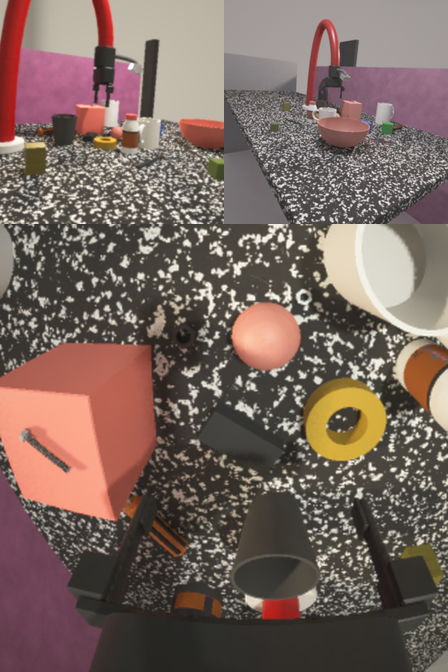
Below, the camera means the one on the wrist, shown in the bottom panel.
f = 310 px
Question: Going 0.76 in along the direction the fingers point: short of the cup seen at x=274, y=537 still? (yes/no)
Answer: Yes.

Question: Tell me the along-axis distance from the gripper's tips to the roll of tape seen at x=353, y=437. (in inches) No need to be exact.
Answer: 4 in.

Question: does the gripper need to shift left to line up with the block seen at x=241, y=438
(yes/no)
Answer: Yes.

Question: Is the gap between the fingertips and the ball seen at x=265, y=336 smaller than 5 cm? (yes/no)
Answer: No.

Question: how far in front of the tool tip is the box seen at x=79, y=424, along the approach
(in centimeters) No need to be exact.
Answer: 2 cm.

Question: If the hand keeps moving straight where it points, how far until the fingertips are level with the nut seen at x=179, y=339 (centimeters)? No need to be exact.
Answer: 11 cm.

